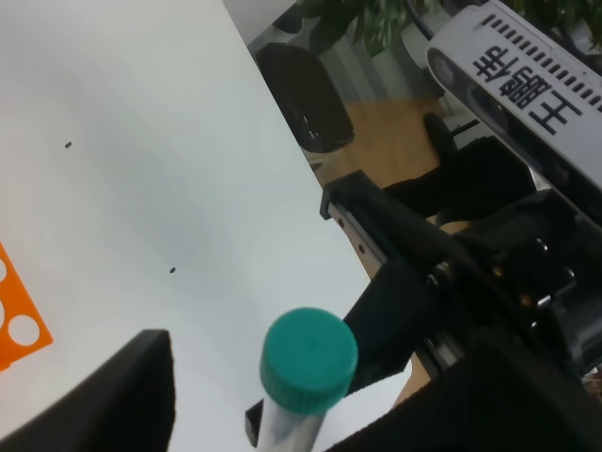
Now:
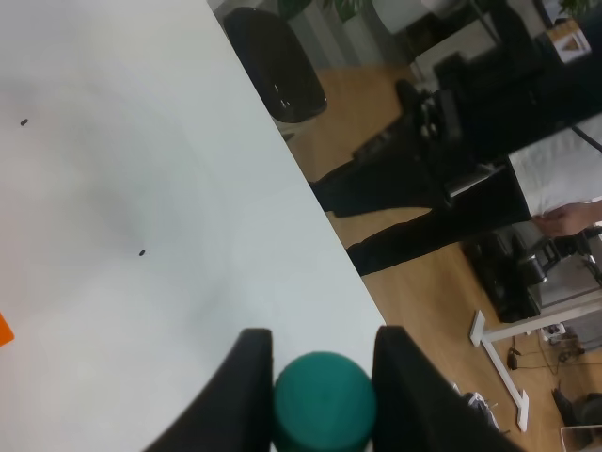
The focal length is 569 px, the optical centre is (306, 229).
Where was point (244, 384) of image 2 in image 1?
on the gripper
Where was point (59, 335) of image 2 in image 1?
[93, 345]
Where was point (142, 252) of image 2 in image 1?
[172, 270]
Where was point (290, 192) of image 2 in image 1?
[316, 217]
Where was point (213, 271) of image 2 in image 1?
[240, 291]
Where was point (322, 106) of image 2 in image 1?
[349, 137]
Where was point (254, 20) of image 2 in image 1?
[285, 54]
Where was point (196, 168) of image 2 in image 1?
[226, 191]
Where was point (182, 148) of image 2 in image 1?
[213, 172]
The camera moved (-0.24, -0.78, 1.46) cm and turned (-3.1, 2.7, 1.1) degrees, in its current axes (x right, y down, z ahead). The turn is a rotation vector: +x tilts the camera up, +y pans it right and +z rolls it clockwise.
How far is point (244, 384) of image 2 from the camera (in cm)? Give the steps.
In image 1: it moves with the camera, so can't triangulate
Depth ≈ 9.5 cm
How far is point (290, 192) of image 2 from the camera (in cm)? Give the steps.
In image 1: (316, 217)
Lens distortion: small
Without the rotation = (316, 217) rotated by (3.1, -2.7, -1.1) degrees = (289, 186)
Disparity in y = 186 − 192 = -6 px, too small to triangulate
Depth ≈ 64.1 cm
